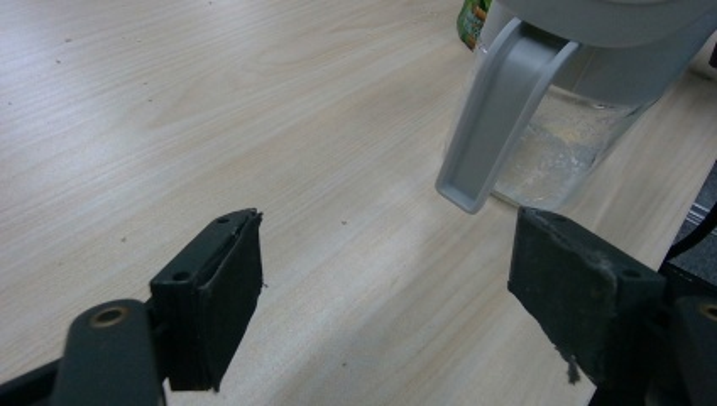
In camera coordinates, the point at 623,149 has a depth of 23 centimetres.
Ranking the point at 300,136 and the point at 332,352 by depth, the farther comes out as the point at 300,136.
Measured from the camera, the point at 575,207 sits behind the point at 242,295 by 11 centimetres.
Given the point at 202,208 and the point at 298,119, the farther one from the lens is the point at 298,119.
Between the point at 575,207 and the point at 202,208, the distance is 19 centimetres.
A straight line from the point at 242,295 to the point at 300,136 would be 15 centimetres long.
